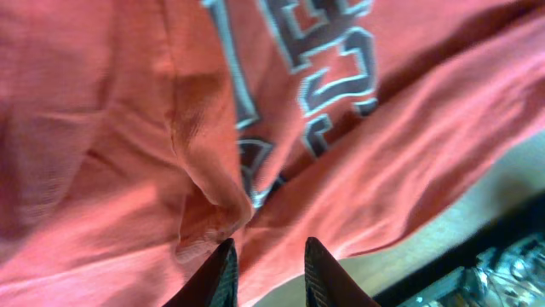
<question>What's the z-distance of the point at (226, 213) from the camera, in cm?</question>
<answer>Maybe 12.7 cm.</answer>
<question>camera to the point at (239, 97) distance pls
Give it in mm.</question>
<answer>115 mm, roughly.</answer>
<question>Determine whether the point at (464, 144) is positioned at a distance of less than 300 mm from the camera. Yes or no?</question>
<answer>Yes.</answer>
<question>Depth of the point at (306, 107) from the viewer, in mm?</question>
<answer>123 mm from the camera.</answer>
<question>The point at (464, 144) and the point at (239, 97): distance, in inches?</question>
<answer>About 5.9 in, straight-line.</answer>
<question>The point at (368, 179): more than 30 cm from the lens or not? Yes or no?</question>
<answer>No.</answer>
